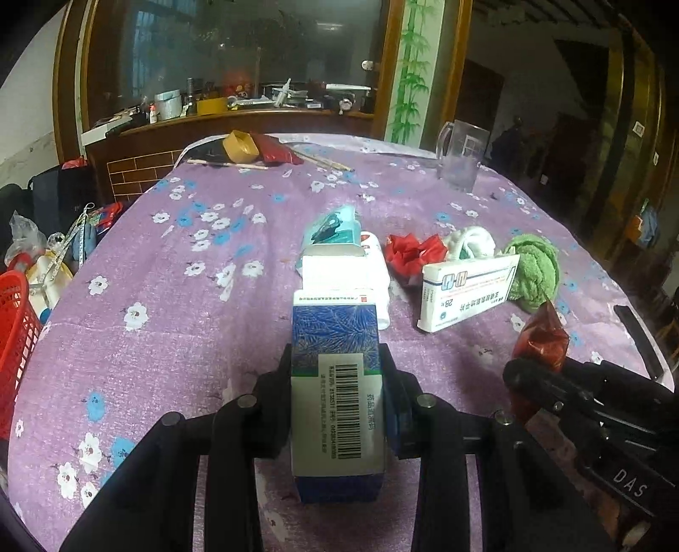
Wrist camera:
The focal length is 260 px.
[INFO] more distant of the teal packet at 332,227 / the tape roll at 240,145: the tape roll
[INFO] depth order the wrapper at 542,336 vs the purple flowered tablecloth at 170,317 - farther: the purple flowered tablecloth
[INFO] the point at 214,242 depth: 9.9 in
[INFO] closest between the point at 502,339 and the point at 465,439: the point at 465,439
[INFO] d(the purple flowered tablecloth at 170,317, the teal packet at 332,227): 6.2 in
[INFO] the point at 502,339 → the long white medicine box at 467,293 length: 2.4 in
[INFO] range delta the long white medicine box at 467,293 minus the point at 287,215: -4.6 in
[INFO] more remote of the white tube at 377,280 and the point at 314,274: the white tube at 377,280
